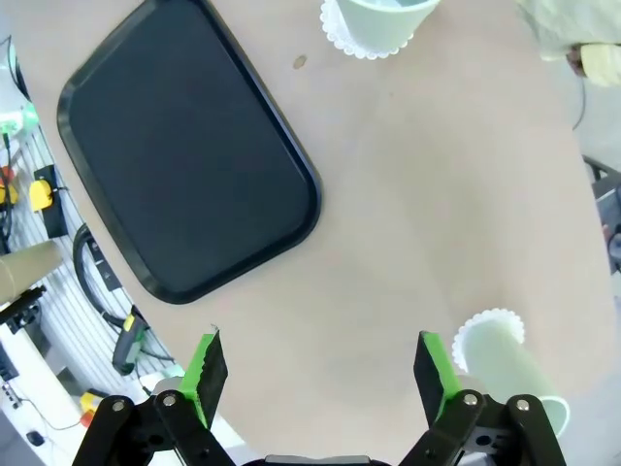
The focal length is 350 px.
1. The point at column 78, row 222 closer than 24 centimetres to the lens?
no
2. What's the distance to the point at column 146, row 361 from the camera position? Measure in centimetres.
approx. 64.4 centimetres
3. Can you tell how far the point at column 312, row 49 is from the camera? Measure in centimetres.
approx. 32.1 centimetres
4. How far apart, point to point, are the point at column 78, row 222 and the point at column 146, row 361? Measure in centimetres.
approx. 31.4 centimetres
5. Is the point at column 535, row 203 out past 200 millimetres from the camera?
yes
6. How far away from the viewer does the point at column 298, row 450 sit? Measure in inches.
approx. 19.6 inches
